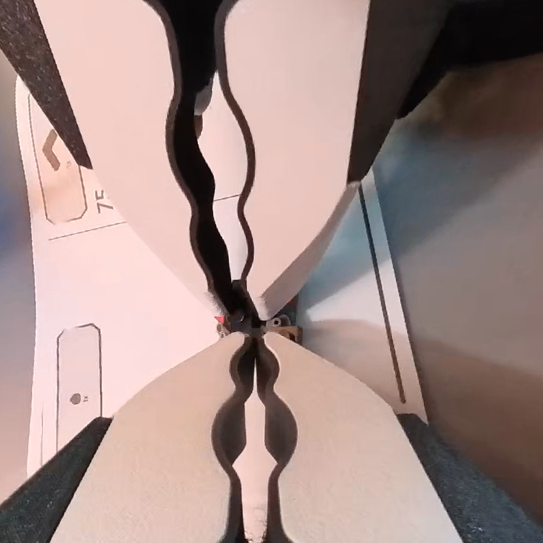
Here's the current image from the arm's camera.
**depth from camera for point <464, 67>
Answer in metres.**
0.193 metres

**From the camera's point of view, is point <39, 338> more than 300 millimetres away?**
no

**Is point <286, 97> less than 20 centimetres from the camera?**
yes

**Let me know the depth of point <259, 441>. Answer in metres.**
0.147 metres

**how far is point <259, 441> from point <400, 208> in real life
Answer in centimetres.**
9.1 centimetres

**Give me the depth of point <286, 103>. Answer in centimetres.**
10.6 centimetres

